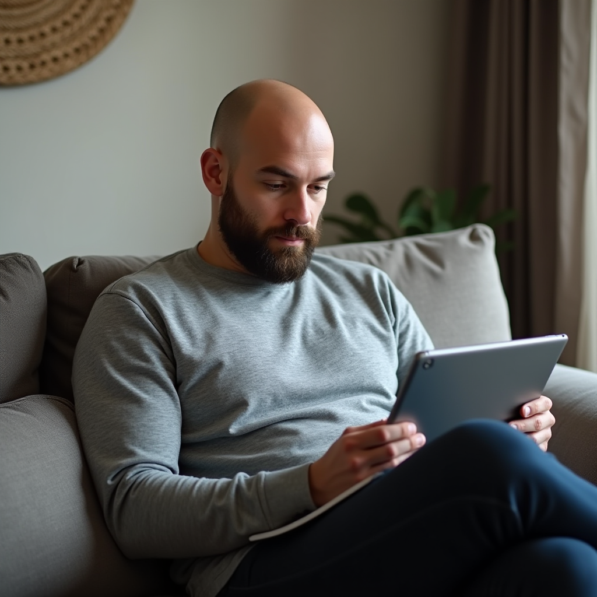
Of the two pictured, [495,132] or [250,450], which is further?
[495,132]

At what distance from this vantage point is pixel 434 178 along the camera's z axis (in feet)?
9.23

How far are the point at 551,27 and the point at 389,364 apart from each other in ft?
5.04

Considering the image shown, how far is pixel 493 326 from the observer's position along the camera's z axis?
173cm

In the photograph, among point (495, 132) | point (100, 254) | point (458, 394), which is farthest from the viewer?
point (495, 132)

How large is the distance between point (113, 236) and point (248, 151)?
95 centimetres

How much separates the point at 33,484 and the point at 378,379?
0.61 m

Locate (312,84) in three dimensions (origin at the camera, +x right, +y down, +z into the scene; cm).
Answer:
(5, -72, 249)

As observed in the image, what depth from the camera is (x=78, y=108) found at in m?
2.07

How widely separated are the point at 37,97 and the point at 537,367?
1.54 m

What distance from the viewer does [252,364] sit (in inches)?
48.4

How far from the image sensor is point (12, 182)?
2006mm

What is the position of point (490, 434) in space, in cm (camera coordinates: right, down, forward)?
(23, 17, 91)

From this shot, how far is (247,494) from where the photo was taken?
1.02 metres

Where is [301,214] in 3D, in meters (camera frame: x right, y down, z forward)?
(0.00, -0.15, 1.33)

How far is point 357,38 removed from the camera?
2.55m

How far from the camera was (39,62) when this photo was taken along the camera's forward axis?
1964mm

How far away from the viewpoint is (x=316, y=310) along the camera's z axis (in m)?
1.39

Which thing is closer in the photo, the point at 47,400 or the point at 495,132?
the point at 47,400

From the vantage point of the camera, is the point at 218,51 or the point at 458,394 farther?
the point at 218,51

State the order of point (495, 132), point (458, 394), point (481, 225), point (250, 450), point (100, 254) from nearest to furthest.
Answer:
point (458, 394)
point (250, 450)
point (481, 225)
point (100, 254)
point (495, 132)

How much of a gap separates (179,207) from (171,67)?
41 centimetres

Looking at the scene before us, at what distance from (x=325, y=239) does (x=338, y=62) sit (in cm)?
62
